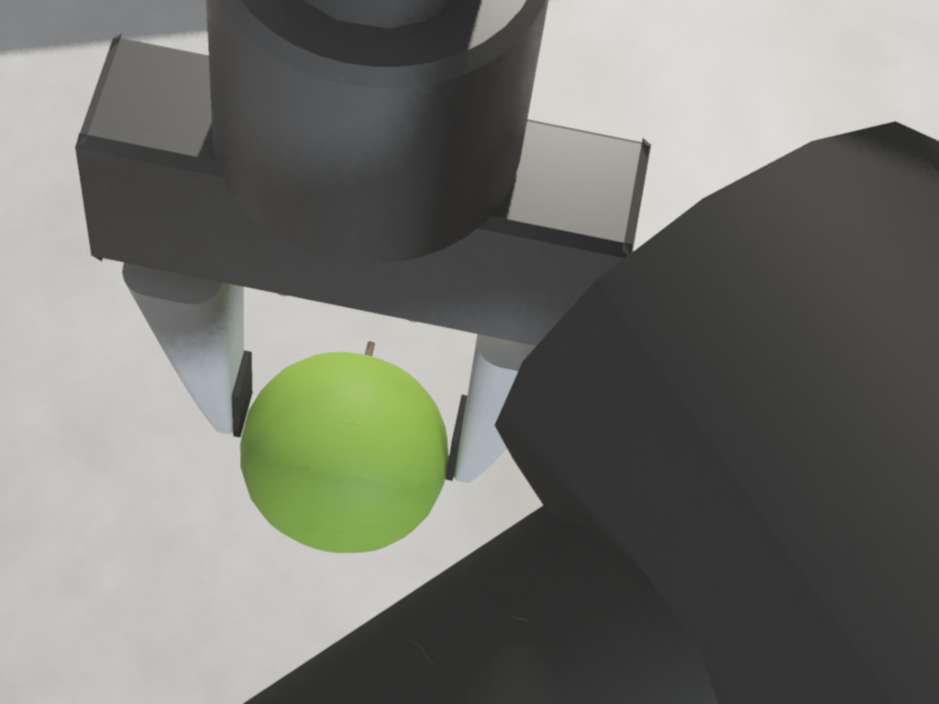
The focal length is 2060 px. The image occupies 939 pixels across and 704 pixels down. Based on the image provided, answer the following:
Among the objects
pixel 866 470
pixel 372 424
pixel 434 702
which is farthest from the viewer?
pixel 372 424

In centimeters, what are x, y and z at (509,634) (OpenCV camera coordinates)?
(0.7, 5.2, 37.6)

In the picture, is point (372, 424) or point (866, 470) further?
point (372, 424)

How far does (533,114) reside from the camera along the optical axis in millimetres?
1082

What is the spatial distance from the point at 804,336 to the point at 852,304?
11mm

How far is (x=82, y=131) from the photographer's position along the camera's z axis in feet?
1.588

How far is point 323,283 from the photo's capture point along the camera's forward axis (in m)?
0.515

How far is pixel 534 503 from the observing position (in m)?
0.987

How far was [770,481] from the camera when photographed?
1.133 ft

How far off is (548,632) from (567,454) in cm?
3.2

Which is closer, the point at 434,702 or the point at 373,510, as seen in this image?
the point at 434,702

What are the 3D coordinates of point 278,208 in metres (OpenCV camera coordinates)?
(-0.043, -0.032, 0.458)

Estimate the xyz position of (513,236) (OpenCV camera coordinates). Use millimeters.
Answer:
(10, -27, 481)

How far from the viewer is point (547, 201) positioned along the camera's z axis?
1.584 ft

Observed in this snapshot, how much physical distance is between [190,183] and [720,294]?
0.174 meters

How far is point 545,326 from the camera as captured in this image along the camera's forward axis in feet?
1.682

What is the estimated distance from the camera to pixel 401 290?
20.09 inches

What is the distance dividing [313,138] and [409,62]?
3.1 cm

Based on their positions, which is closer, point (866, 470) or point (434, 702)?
point (866, 470)

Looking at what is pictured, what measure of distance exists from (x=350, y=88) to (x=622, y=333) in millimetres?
86

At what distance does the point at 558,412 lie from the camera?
37.2 centimetres

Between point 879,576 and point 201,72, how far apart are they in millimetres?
229

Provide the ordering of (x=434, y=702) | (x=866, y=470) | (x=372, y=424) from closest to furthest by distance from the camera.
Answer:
(x=866, y=470) < (x=434, y=702) < (x=372, y=424)
